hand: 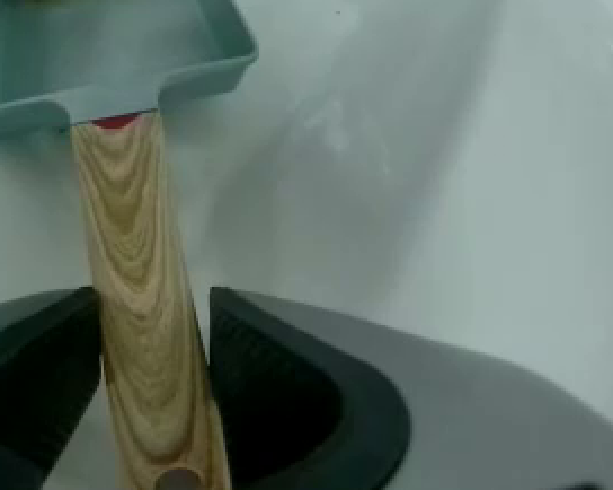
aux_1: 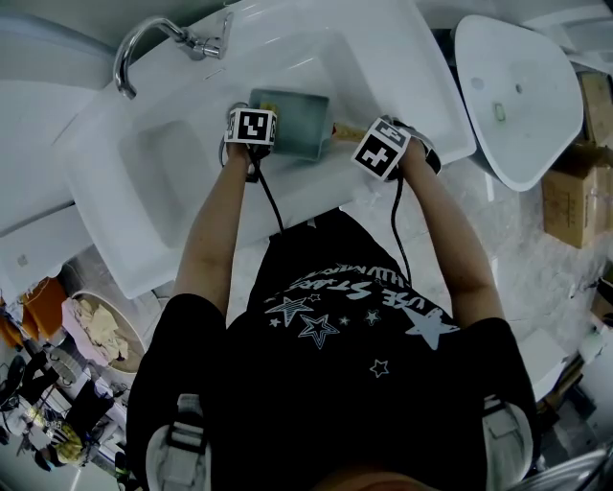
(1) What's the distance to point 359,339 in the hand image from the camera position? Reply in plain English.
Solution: Point 359,339 in the hand image sits about 8.7 centimetres away.
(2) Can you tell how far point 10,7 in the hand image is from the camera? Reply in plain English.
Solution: Maybe 13.4 centimetres.
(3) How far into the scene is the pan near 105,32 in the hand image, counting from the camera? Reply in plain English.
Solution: Approximately 16.5 centimetres.
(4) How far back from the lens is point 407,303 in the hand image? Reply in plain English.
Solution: 23.1 centimetres.
